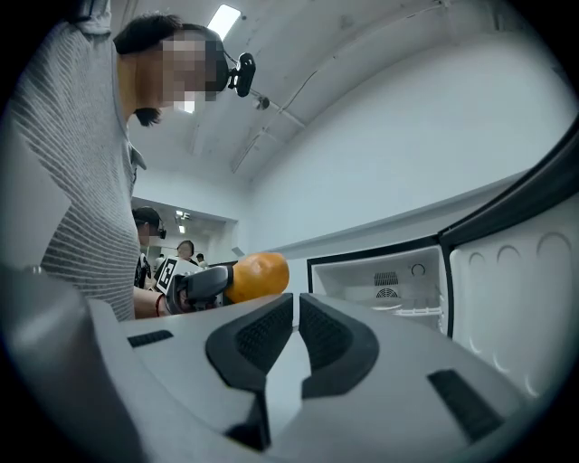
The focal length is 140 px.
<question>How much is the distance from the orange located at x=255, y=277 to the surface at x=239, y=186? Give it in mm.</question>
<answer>Looks like 2956 mm.</answer>
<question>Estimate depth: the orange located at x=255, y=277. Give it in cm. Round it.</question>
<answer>Roughly 15 cm from the viewpoint.</answer>
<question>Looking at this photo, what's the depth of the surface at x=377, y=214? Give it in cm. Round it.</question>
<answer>Around 87 cm.</answer>
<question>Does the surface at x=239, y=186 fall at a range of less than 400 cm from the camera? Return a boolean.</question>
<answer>true</answer>
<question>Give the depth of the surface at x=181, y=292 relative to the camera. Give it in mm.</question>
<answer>Depth: 159 mm.</answer>
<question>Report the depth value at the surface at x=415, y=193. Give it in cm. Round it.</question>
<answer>Roughly 68 cm from the viewpoint.</answer>
